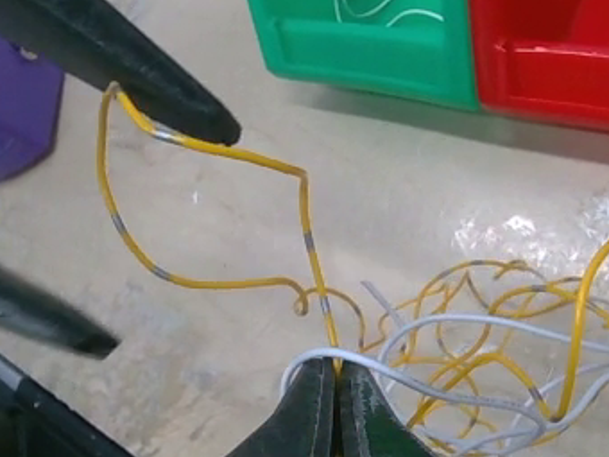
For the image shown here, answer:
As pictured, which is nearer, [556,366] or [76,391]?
[556,366]

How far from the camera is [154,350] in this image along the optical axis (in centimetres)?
38.9

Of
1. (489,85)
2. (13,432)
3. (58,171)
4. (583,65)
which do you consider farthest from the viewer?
(58,171)

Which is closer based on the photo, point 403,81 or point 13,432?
point 403,81

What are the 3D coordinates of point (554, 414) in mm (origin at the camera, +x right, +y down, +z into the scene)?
(91, 68, 247)

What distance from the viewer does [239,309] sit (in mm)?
360

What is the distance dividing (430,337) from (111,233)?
0.236m

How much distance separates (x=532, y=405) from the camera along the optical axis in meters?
0.253

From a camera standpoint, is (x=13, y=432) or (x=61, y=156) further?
(x=61, y=156)

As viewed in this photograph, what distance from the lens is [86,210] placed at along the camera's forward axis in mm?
469

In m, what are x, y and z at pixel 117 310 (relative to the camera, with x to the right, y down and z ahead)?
(-0.110, 0.049, 0.419)

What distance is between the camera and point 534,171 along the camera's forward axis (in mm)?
283

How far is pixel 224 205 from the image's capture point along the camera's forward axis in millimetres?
389

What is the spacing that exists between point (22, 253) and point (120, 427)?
6.83 inches

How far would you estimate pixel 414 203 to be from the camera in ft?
1.030

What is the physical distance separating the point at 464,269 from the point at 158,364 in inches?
7.22

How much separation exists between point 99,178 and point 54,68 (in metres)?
0.117

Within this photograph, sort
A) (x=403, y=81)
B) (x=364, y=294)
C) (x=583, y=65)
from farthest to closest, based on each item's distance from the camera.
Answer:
(x=364, y=294)
(x=403, y=81)
(x=583, y=65)

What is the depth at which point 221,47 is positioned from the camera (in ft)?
1.419

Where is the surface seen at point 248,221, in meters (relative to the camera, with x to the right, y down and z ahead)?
(-0.029, -0.003, 0.375)

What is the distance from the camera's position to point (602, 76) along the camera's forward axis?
0.233 m

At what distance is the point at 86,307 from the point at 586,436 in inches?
12.13

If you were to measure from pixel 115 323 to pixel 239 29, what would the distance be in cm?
18.7
